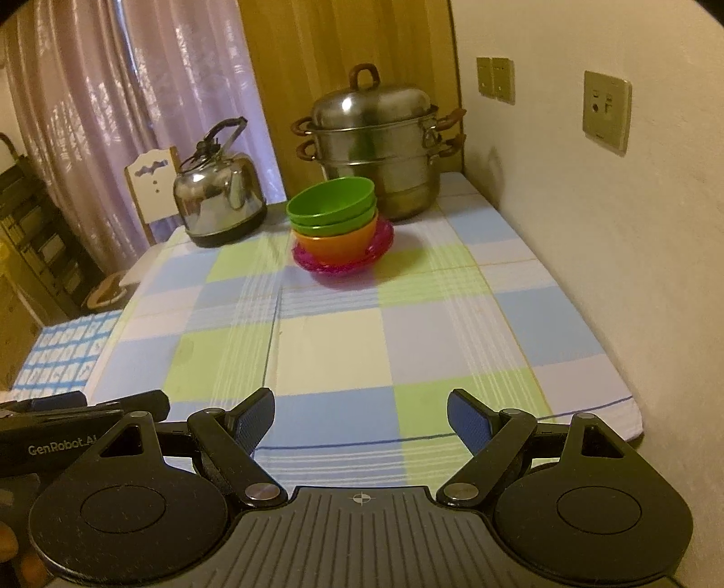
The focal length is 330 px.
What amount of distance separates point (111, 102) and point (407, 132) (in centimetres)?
177.1

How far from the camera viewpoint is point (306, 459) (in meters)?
0.348

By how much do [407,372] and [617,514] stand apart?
14.77 inches

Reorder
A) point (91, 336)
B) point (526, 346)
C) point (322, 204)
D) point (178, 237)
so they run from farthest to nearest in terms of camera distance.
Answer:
point (91, 336)
point (178, 237)
point (322, 204)
point (526, 346)

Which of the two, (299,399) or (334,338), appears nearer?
(299,399)

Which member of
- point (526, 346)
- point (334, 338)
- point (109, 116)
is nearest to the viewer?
point (526, 346)

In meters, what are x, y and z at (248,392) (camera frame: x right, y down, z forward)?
(-0.147, 0.107, 0.432)

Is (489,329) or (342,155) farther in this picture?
(342,155)

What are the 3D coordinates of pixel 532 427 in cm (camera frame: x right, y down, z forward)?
(4.8, 3.1, 8.0)

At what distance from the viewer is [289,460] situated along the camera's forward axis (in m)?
0.350

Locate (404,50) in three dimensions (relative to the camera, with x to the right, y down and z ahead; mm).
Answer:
(114, -642, 650)

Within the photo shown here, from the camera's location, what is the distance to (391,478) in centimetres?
31.6

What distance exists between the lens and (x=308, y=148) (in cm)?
77.2

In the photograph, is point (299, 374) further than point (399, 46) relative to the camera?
No

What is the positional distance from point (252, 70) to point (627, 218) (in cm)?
83.6

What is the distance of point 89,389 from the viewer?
471 mm

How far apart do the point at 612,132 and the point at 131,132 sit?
2018mm

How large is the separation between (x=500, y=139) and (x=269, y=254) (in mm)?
544

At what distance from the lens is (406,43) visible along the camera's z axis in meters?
0.636

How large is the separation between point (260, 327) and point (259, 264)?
0.197 m

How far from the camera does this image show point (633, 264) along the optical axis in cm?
29.7

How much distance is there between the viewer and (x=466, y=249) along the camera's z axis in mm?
591

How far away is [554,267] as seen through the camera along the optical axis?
19.71 inches
